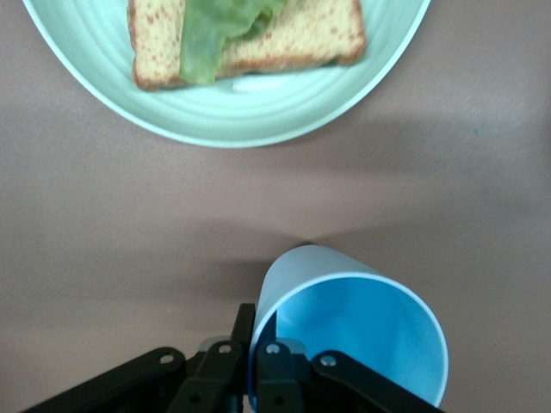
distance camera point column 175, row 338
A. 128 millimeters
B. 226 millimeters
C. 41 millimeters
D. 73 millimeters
B
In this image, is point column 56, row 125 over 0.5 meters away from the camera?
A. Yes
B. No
B
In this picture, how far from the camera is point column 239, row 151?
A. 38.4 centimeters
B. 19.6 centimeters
B
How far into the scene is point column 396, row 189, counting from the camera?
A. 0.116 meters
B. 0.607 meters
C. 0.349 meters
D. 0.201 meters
D
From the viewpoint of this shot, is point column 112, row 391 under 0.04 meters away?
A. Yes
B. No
B
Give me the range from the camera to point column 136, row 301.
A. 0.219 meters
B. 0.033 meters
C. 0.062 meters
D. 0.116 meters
A
